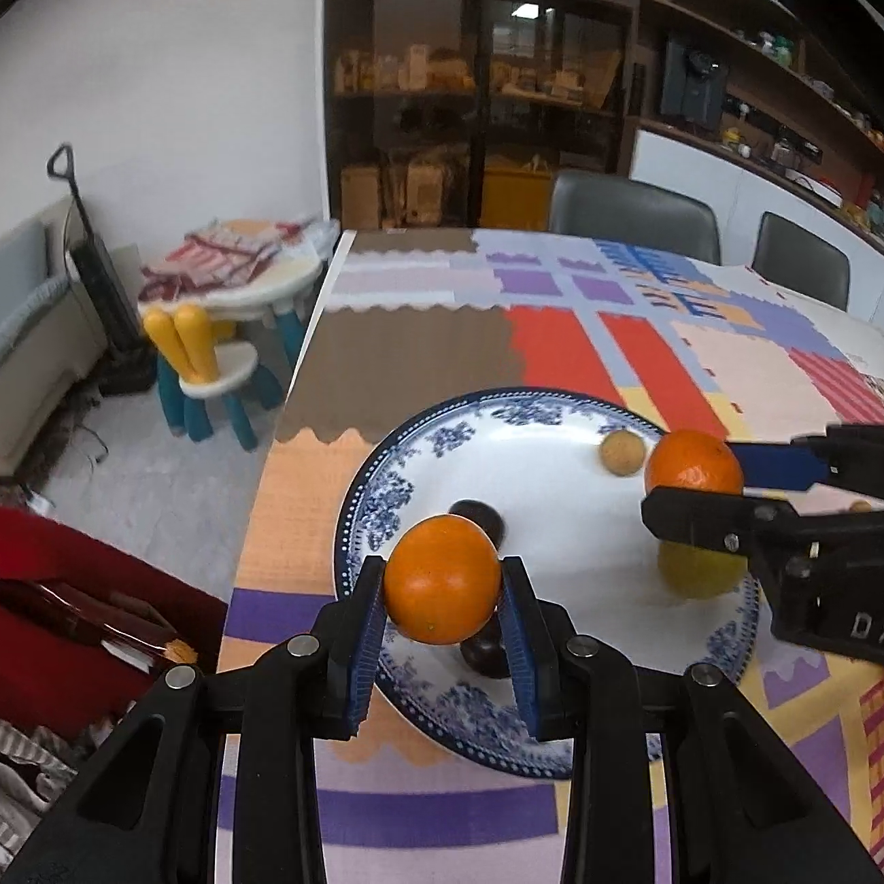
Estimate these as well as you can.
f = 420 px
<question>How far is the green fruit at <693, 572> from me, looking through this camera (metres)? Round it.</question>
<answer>0.15 m</answer>
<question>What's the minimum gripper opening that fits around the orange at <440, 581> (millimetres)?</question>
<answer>29 mm</answer>
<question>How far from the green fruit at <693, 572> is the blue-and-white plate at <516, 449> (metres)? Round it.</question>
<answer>0.12 m</answer>
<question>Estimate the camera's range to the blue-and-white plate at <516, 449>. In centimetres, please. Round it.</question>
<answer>24 cm</answer>
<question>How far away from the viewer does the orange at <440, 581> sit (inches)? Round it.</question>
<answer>4 in</answer>
